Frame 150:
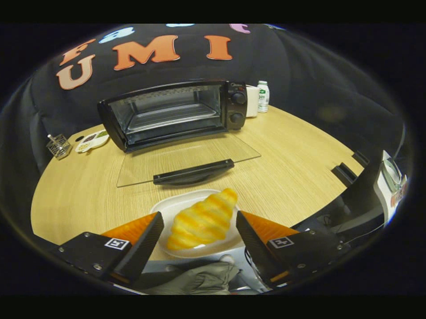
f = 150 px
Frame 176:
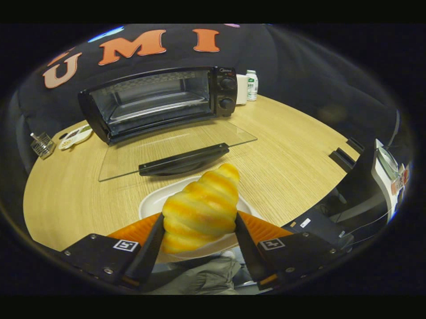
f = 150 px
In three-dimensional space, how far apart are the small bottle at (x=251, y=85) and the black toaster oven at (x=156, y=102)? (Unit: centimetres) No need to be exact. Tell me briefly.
I get 43 cm.
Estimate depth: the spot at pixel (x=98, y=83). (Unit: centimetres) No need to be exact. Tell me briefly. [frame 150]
Roughly 54 cm from the viewpoint.
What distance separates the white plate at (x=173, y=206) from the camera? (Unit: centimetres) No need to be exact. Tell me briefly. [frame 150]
That's 23 cm.
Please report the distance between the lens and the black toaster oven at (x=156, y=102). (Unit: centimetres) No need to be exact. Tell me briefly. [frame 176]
Around 37 cm.
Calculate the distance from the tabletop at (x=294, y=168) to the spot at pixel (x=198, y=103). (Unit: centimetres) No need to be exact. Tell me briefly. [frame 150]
40 cm
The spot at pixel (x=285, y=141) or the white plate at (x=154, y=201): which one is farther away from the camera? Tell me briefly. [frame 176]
The more distant is the spot at pixel (x=285, y=141).
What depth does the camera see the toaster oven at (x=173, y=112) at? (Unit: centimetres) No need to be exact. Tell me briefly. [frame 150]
It's roughly 42 cm from the lens.
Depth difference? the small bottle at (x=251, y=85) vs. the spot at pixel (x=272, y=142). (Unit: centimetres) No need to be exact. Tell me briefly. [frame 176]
That's about 22 cm.
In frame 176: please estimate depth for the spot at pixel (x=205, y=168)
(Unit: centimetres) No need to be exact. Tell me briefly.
Roughly 27 cm from the viewpoint.
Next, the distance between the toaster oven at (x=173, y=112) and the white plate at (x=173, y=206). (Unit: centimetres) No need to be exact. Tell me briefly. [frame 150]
Best guess: 32 cm.
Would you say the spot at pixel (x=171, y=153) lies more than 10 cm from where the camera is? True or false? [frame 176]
True
